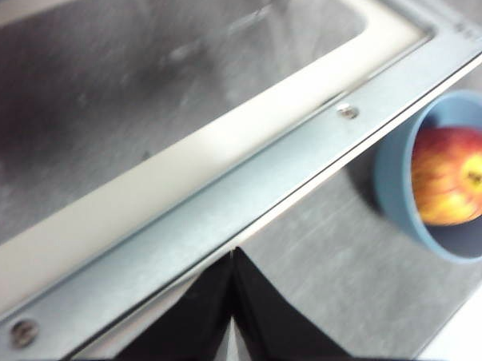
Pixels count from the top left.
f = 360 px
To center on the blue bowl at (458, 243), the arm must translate right.
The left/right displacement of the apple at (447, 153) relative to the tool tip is 5.7 in right.
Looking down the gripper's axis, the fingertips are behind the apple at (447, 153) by 5.1 in.
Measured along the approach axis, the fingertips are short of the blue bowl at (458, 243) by 4.9 in.
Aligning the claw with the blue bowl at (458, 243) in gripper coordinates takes 6.5 in right and 2.9 in down.
